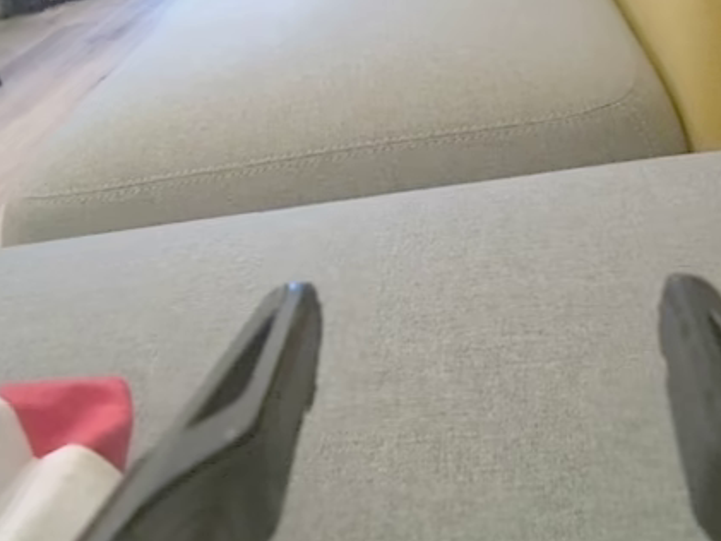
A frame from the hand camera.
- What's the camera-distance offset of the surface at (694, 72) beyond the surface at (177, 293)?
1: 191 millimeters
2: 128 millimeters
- 1
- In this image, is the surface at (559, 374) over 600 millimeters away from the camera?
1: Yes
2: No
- 2
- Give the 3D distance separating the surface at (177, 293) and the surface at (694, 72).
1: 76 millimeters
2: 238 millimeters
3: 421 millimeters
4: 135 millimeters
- 3
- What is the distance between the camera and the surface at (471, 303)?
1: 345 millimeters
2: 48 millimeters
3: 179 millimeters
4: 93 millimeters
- 1
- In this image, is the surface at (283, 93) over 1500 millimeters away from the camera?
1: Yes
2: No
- 2
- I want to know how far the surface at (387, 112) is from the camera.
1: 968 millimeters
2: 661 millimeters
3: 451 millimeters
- 2
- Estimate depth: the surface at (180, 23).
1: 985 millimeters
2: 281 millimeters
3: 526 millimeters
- 1
